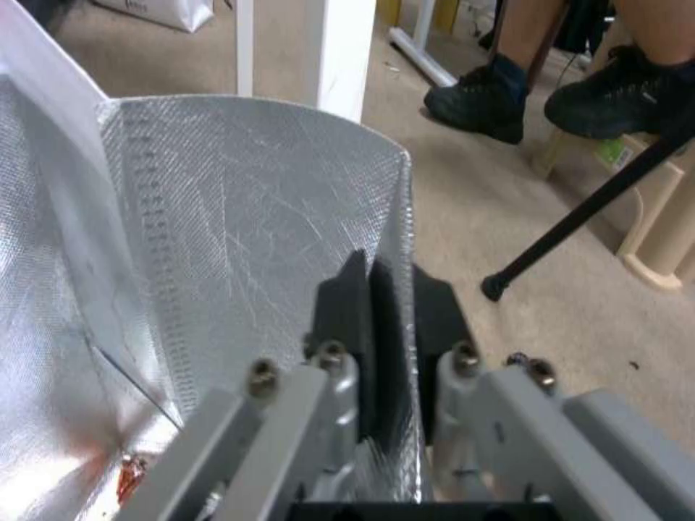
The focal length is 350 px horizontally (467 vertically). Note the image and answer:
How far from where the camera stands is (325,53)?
193 mm

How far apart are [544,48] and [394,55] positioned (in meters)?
0.484

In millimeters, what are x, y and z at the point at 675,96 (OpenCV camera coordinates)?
(600, -231, 646)

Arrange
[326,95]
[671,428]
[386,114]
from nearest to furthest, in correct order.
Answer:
[326,95] < [671,428] < [386,114]

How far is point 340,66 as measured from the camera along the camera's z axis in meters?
0.202

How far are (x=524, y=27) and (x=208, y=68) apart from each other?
2.751ft

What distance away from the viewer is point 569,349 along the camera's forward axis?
0.496 metres

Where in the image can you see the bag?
(239, 218)

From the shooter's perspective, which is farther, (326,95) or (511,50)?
(511,50)

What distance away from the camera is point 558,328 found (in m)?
0.517

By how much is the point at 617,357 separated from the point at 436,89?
0.662 m

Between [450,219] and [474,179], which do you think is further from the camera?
[474,179]

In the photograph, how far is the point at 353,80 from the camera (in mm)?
211

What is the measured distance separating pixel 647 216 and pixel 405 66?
31.32 inches

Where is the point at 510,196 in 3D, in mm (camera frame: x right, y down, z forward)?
(352, -109, 767)

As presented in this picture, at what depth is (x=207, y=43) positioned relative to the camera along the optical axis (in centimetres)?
100.3

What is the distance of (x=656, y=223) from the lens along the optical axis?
0.660 metres

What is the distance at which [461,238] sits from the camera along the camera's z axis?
613mm
